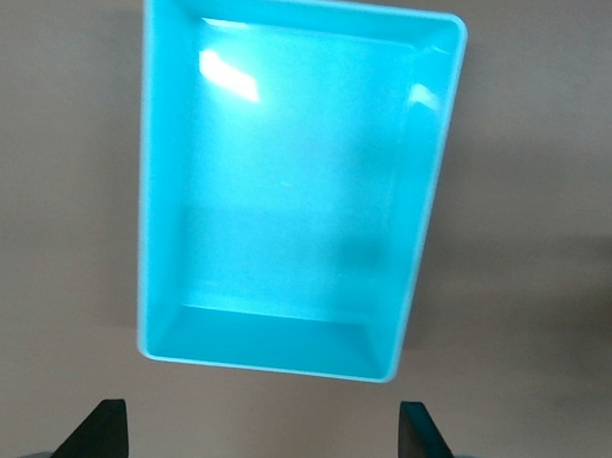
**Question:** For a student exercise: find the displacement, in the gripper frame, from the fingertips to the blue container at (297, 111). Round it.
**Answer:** 1cm to the right, then 18cm up, then 31cm forward.

